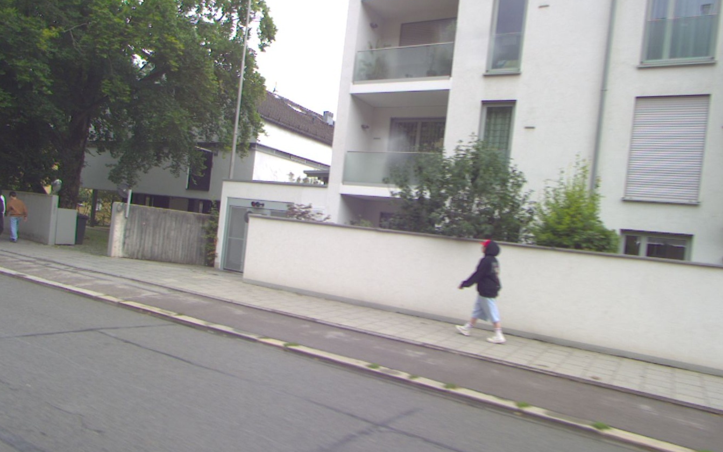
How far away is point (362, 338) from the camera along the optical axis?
823 centimetres

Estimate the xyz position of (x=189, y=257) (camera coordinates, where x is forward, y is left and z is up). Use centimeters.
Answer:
(1796, 586, -104)

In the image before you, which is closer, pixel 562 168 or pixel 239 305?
pixel 239 305

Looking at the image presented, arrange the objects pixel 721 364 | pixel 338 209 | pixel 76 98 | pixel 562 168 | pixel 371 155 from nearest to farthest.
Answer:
1. pixel 721 364
2. pixel 562 168
3. pixel 338 209
4. pixel 371 155
5. pixel 76 98

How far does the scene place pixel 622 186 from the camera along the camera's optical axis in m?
12.1

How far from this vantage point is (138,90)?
18956mm

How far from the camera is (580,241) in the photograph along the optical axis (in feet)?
30.8

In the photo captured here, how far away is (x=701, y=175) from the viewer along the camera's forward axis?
11.4 m

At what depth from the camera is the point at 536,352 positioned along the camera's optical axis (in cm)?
834

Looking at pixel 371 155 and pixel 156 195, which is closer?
pixel 371 155

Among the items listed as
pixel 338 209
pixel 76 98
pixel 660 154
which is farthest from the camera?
pixel 76 98

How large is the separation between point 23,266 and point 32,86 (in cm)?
948

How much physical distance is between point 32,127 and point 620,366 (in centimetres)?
2014

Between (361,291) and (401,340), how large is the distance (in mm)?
3110

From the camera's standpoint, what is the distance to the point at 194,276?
42.3 feet

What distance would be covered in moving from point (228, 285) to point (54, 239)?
347 inches

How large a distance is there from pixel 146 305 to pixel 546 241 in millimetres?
7222

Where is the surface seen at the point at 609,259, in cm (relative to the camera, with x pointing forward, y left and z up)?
(895, -416, -55)

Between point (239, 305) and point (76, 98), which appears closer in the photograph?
point (239, 305)

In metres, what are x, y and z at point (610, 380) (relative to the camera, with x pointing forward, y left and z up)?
(7.08, -3.33, -1.98)

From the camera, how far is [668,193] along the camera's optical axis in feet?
38.3

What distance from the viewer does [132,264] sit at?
46.7 ft

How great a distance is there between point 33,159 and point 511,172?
16664 millimetres
